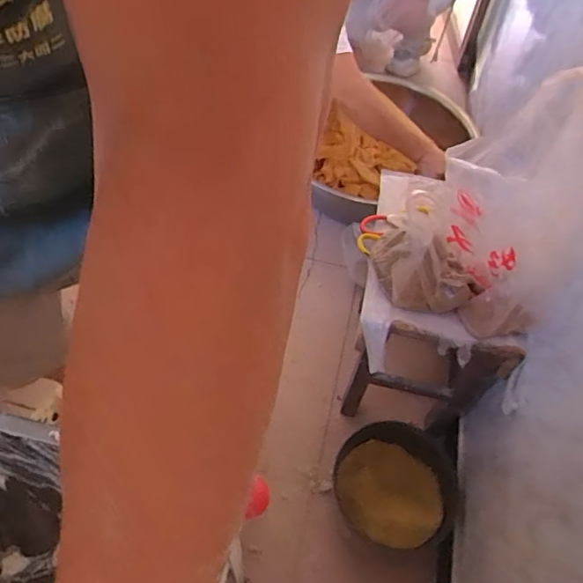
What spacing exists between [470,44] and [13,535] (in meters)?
2.04

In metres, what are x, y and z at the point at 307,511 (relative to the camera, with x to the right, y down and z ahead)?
(0.032, 0.438, 0.997)

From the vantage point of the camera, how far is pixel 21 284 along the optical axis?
0.55m

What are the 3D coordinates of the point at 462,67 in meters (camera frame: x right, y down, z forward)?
(0.643, -0.841, 1.875)

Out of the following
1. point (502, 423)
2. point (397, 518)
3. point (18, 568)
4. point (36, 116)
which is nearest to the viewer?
point (36, 116)

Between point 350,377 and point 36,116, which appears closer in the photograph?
point 36,116

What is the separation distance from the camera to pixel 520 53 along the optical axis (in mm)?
1439

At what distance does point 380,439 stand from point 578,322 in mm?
498

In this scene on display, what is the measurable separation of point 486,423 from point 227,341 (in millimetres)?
855

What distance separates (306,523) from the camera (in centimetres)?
98.1

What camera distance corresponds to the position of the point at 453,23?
2.01 m

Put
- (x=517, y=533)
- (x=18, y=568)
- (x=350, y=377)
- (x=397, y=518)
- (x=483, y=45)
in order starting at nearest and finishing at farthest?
1. (x=18, y=568)
2. (x=517, y=533)
3. (x=397, y=518)
4. (x=350, y=377)
5. (x=483, y=45)

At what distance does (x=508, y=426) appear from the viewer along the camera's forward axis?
0.82m

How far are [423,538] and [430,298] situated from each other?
0.44 metres

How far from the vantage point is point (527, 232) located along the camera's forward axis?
0.66 meters

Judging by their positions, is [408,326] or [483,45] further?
[483,45]

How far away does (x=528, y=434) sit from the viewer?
76.5 cm

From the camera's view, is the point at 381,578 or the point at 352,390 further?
the point at 352,390

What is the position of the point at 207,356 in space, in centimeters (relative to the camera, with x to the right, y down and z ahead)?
(-2.7, 2.1, 16.0)

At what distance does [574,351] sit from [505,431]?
0.780 feet

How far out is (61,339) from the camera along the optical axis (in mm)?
760

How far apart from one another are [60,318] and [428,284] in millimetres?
571

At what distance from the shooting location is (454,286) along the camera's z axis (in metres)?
0.79
